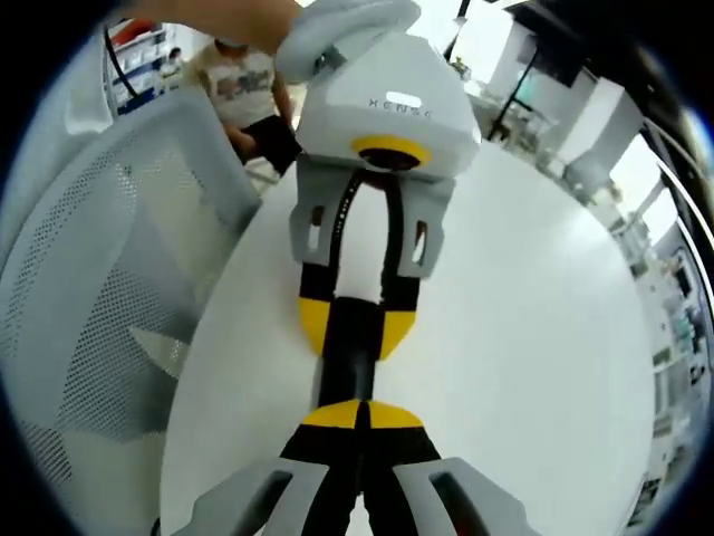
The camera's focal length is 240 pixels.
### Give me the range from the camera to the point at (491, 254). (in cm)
25.8 cm

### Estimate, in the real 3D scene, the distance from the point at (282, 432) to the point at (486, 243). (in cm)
29.4 cm

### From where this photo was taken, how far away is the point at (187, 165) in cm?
15.1 cm

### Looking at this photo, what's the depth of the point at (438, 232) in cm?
13.4 cm

